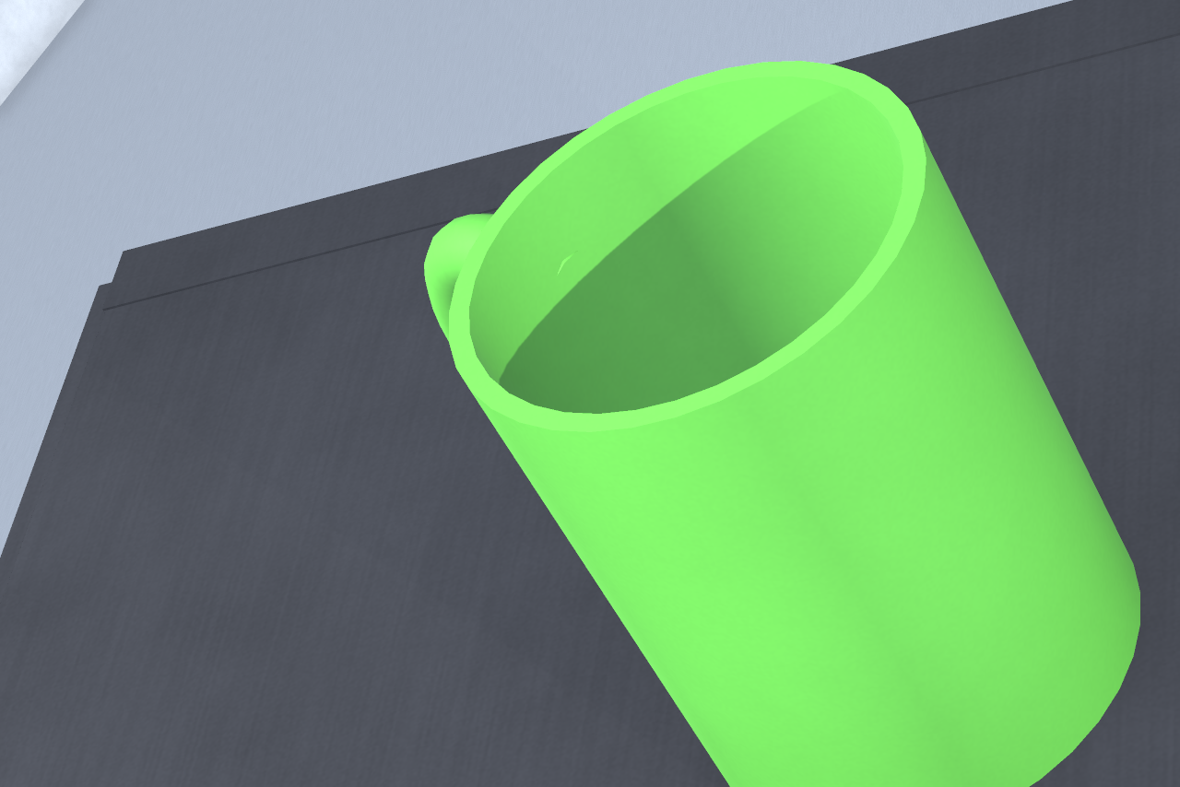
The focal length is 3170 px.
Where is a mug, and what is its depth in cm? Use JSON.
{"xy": [820, 482], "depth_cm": 38.8}
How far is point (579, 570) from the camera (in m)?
0.499
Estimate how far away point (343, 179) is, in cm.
340.4
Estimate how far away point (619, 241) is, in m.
0.437
